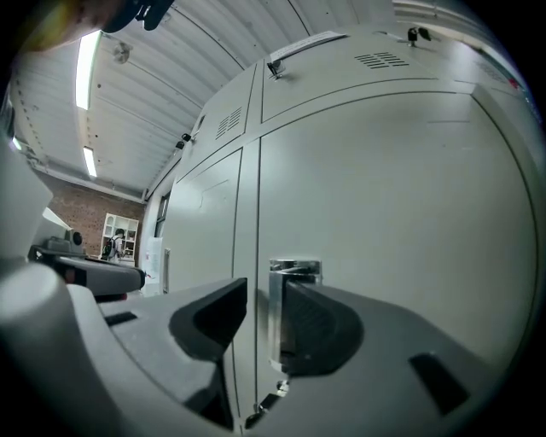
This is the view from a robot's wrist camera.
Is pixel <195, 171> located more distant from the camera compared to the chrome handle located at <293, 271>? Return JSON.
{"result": true}
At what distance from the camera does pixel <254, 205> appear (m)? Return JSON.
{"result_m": 0.129}
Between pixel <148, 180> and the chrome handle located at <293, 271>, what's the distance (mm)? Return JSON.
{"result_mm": 4077}
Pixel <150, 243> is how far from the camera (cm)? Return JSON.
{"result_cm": 112.0}
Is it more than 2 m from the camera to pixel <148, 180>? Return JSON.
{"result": true}
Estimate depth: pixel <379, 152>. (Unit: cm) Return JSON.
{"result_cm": 7.4}
